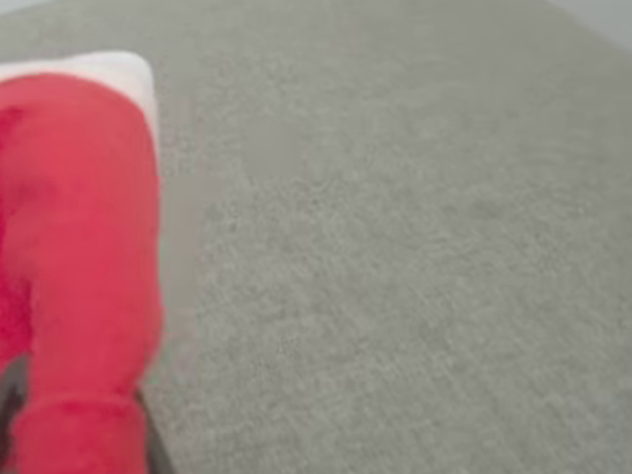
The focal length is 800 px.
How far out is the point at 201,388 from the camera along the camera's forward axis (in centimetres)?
16.7

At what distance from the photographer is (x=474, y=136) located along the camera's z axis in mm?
254

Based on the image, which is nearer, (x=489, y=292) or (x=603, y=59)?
(x=489, y=292)

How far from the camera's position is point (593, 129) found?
0.265 m

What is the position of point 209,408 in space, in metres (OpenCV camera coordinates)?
(-0.021, 0.035, 0.163)

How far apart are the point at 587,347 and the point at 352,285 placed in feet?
0.166

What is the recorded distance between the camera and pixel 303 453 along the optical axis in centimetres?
16.0

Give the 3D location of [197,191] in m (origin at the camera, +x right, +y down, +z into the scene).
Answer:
(-0.031, -0.012, 0.215)

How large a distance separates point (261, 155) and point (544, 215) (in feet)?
0.242

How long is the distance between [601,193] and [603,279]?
36 mm

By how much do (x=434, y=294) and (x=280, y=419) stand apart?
0.053m

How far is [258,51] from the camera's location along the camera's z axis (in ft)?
0.912

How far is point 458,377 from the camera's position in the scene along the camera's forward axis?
0.181 metres

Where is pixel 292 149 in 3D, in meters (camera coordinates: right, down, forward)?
(-0.007, -0.025, 0.235)

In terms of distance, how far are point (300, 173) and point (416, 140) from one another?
39mm

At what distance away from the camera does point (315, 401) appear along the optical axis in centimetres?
17.0

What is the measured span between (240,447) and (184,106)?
122 mm

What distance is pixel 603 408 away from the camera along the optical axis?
181mm

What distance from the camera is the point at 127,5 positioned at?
297 mm
